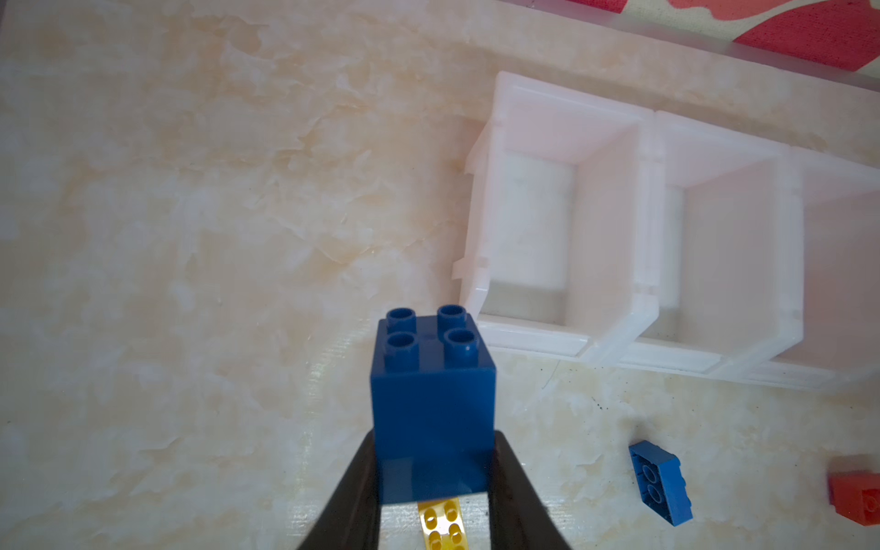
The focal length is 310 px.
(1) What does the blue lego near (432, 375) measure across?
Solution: ~0.031 metres
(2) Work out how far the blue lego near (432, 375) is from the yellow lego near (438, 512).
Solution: ~0.220 metres
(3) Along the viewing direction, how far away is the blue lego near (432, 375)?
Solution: ~0.075 metres
